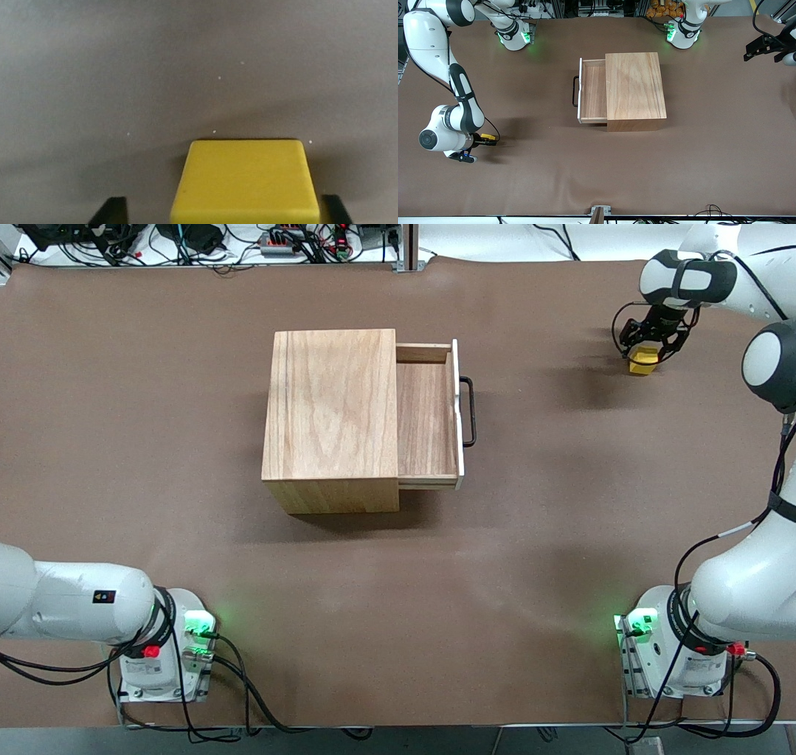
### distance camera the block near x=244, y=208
13.1 cm

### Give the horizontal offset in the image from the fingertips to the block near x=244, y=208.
0.9 cm right

